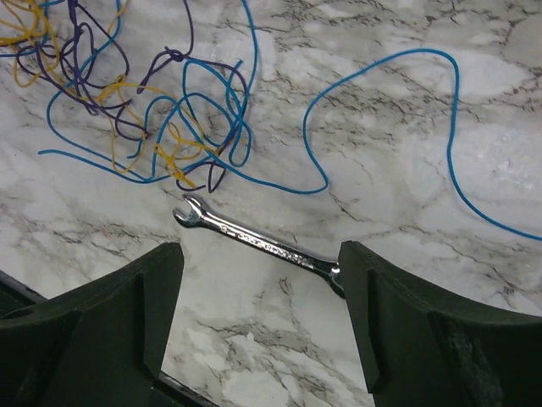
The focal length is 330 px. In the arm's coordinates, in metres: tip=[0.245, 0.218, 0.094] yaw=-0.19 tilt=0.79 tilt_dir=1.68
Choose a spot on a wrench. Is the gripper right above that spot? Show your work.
Wrench: at (200, 216)
Spot straight below the gripper: (297, 219)
Gap right in the picture ≈ -0.070 m
Gap up in the picture ≈ 0.000 m
Picture right, in the arm's axes = (cos(yaw), sin(yaw)) = (cos(-0.19), sin(-0.19)) = (0.982, -0.189)
Picture up, in the arm's axes = (-sin(yaw), cos(yaw)) = (0.189, 0.982)
Move = gap right × picture right + gap up × picture up = -0.070 × (0.982, -0.189) + 0.000 × (0.189, 0.982) = (-0.069, 0.013) m
Target = tip + move = (0.245, 0.218) + (-0.069, 0.013) = (0.176, 0.231) m
Length of the move = √((-0.069)² + 0.013²) = 0.070 m
Lined up (within 0.02 m)? 0.070 ≥ 0.02, so no
